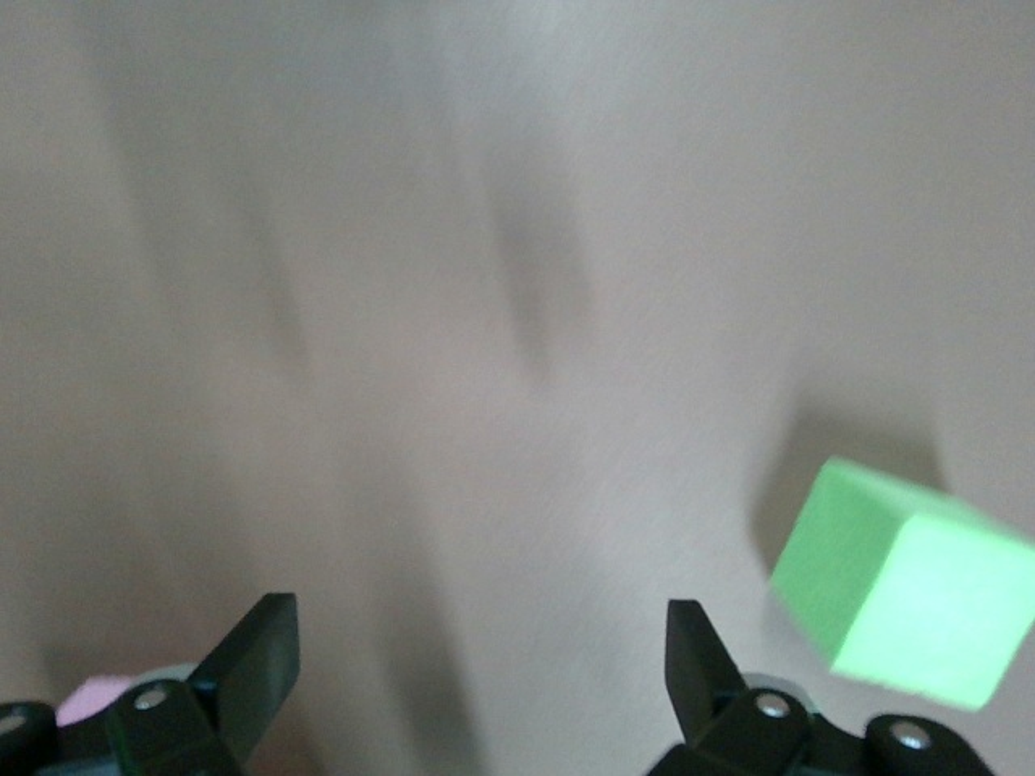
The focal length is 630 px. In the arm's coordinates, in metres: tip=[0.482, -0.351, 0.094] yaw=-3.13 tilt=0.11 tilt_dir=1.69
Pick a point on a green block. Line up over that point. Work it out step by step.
Green block: pixel (911, 589)
Where the gripper would land: (495, 496)
Error right in the image ≈ 0.141 m
Error up in the image ≈ -0.014 m
Image right, in the arm's axes = (cos(yaw), sin(yaw)) = (cos(-3.13), sin(-3.13)) = (-1.000, -0.012)
Image up, in the arm's axes = (-sin(yaw), cos(yaw)) = (0.012, -1.000)
Move = error right × image right + error up × image up = 0.141 × (-1.000, -0.012) + (-0.014) × (0.012, -1.000) = (-0.141, 0.012) m
Target = tip + move = (0.482, -0.351) + (-0.141, 0.012) = (0.341, -0.339) m
Distance to move = √((-0.141)² + 0.012²) = 0.142 m
Already lined up (within 0.02 m)? 0.142 ≥ 0.02, so no
